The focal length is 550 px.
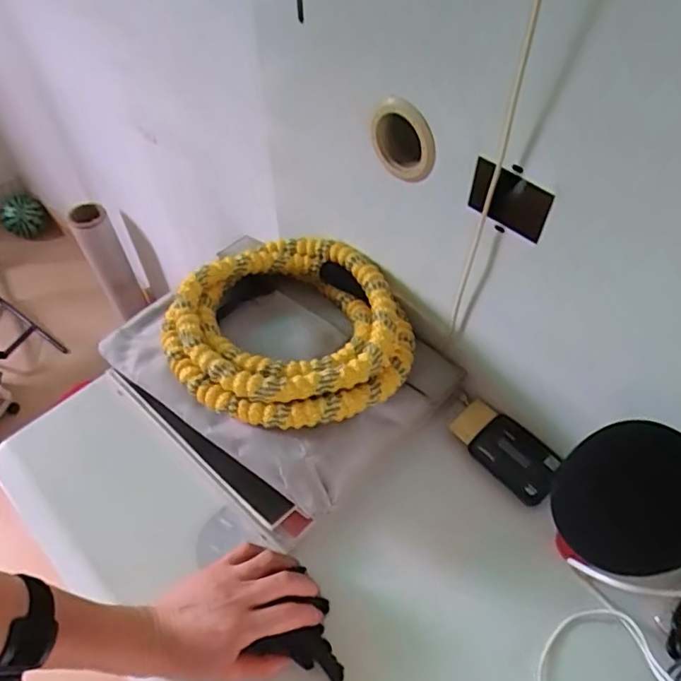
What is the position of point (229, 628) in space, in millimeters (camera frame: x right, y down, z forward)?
(-94, 243, 462)

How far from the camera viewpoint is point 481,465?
0.62 m

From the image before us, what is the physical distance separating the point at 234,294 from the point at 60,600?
36.0 centimetres

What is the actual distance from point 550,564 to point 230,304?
45.0 centimetres

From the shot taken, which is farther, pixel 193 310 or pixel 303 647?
pixel 193 310

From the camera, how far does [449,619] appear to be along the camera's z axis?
20.69 inches

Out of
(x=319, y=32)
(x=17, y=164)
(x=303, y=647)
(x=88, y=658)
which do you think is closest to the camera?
(x=88, y=658)

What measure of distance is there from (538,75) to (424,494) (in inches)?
16.60

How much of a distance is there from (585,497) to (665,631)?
0.555 feet

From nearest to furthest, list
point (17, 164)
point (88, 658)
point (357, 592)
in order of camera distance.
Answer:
point (88, 658), point (357, 592), point (17, 164)

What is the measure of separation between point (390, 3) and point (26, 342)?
4.439 feet

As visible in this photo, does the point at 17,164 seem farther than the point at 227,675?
Yes

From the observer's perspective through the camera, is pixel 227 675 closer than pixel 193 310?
Yes

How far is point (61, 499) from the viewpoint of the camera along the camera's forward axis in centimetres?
65.7

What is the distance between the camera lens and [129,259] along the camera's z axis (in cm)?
145.0

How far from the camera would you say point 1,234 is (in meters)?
1.78

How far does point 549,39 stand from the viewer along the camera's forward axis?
347 mm

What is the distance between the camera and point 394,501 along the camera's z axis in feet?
1.96

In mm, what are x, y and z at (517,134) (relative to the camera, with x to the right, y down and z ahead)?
(130, -151, 401)

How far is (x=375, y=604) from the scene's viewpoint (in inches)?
20.86

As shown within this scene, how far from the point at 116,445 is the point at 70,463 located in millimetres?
55

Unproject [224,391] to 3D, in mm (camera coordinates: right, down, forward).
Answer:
(-111, 48, 522)

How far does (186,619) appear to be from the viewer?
1.546ft
